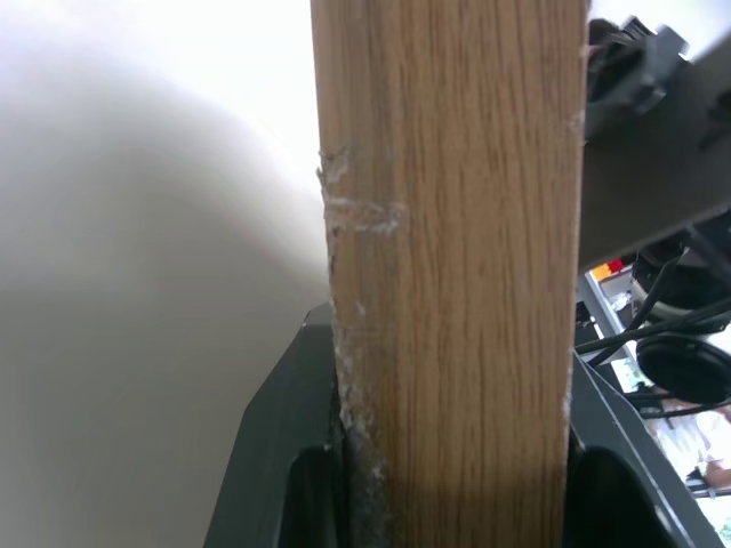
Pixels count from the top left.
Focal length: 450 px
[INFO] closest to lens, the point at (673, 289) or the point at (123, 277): the point at (123, 277)
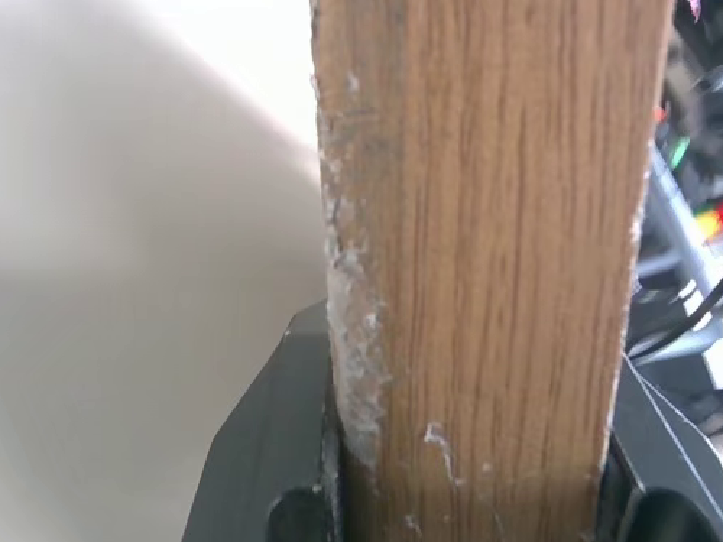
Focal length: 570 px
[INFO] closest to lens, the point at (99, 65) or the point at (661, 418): the point at (661, 418)
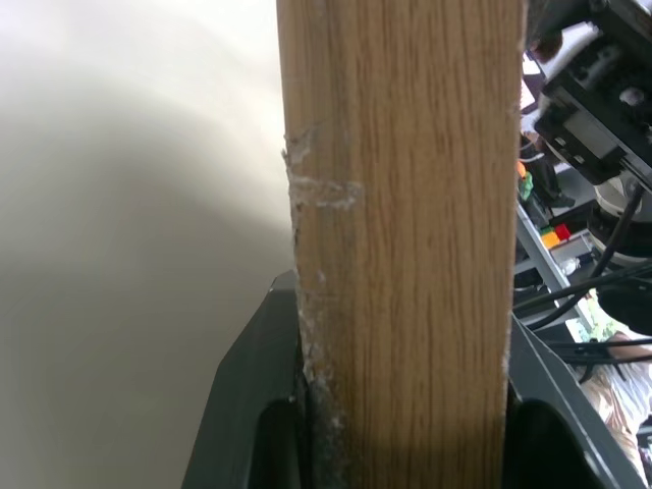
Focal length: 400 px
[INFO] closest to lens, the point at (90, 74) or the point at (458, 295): the point at (458, 295)
